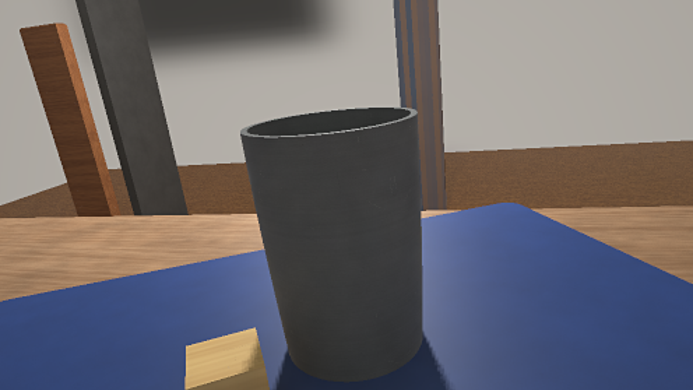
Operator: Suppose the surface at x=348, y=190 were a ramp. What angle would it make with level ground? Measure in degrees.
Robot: 89
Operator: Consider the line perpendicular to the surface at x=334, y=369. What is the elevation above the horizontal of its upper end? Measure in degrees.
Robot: 3
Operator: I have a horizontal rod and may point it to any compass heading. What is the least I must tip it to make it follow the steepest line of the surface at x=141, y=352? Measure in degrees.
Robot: 0
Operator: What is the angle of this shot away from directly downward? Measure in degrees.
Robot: 73
